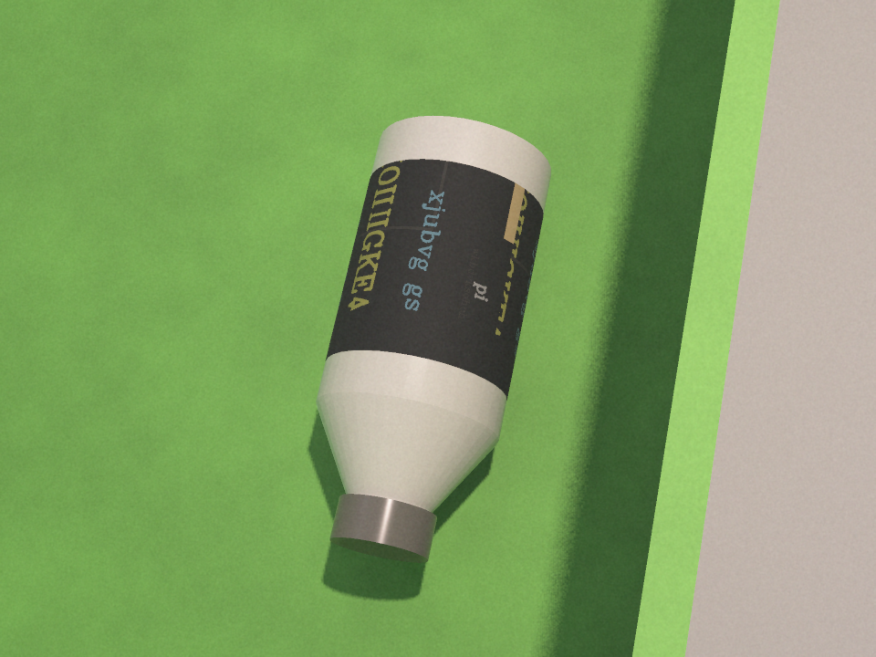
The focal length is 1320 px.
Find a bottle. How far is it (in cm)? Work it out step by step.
Location: (428, 325)
Endpoints: (375, 556), (477, 122)
Span in pixels = sqrt((477 - 375)^2 + (556 - 122)^2) = 446 px
Actual span ≈ 13.5 cm
Depth = focal length * actual span / span in pixels = 1320 * 13.5 / 446 = 40.0 cm
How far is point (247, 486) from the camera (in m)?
0.43
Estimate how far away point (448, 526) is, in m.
0.42
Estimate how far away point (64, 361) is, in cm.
45.8
